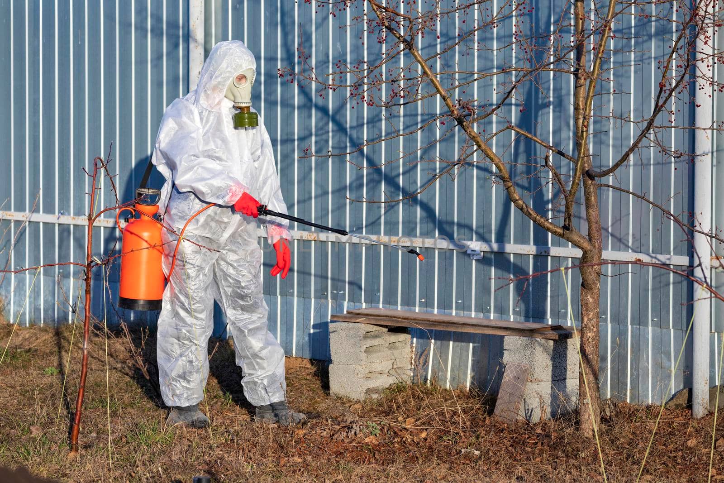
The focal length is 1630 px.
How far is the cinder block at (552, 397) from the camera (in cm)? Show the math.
Edges: (523, 400), (577, 400)
Actual size ≈ 32.7 cm
Size in the image = 577 − 523 = 54 px
Depth = focal length × actual size / size in the image = 1630 × 32.7 / 54 = 987.1 cm
